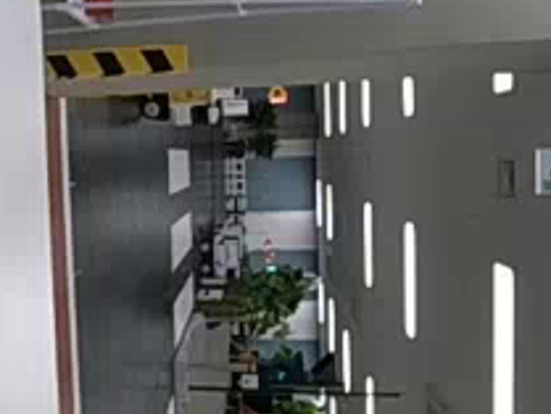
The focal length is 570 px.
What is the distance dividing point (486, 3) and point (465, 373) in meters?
3.70

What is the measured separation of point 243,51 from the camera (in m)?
2.10

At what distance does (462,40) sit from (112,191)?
9.516 ft

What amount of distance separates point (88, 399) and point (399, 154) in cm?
475.3

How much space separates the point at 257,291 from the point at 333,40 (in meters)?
7.71

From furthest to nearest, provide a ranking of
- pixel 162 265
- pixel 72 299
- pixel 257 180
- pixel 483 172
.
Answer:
1. pixel 257 180
2. pixel 162 265
3. pixel 483 172
4. pixel 72 299

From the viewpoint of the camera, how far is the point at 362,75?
2.69m

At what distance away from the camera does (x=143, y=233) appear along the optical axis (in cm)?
537.7

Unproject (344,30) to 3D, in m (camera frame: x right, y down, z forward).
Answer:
(0.232, -0.628, 2.089)

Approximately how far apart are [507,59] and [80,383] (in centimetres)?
286.8

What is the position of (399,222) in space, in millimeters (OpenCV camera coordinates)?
(1412, 181, 7175)

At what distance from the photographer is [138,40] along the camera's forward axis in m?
2.07

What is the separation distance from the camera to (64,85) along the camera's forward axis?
2442 millimetres

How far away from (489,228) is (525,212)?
2.024 ft

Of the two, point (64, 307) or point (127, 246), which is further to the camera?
point (127, 246)

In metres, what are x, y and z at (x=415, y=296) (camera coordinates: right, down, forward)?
(1.448, 0.958, 6.559)

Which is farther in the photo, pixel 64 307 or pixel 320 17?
pixel 64 307

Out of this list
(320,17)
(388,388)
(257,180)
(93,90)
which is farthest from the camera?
(257,180)

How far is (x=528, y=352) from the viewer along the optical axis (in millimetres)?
3927

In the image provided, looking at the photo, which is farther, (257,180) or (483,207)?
(257,180)

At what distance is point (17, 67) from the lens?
548 mm

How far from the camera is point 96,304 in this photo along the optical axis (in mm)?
3788

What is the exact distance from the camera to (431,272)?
597.6 centimetres
